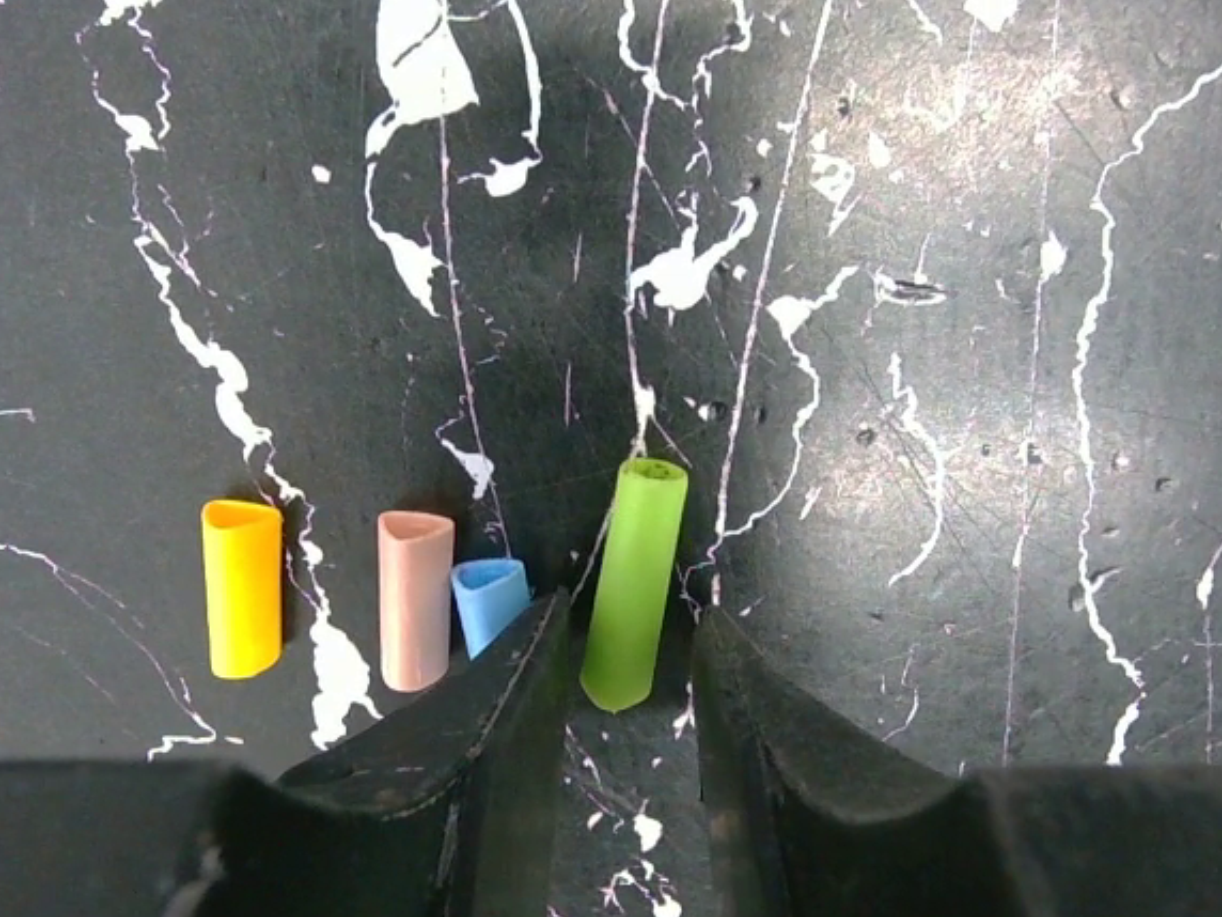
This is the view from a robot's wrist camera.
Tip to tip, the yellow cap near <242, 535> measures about 0.032 metres.
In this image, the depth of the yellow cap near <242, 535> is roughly 0.140 metres.
